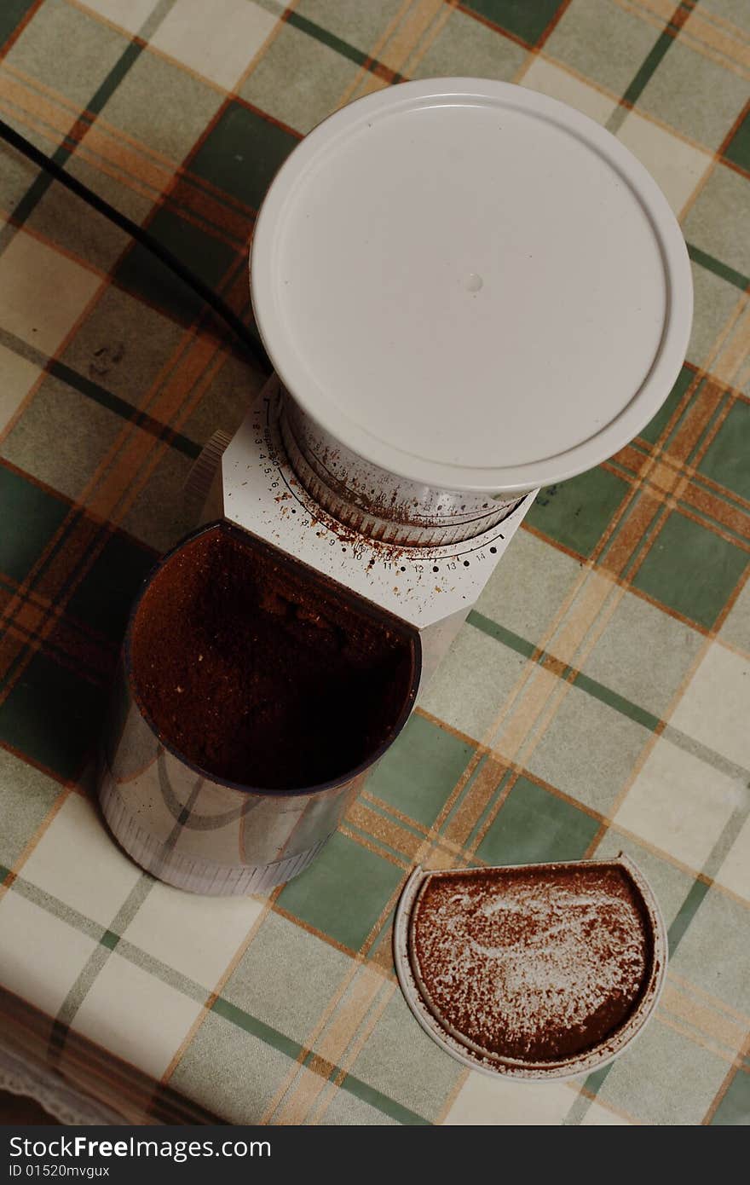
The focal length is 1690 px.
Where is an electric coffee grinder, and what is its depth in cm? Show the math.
Pixel: (407, 416)
Edges: (176, 884), (562, 108)
Span in pixels = sqrt((562 - 176)^2 + (884 - 108)^2) = 867 px
True span: about 24.0 cm
Distance = focal length * true span / span in pixels = 1690 * 24.0 / 867 = 46.8 cm
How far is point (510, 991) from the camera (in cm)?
57.5
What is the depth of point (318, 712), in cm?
53.4
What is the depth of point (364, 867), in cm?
58.2
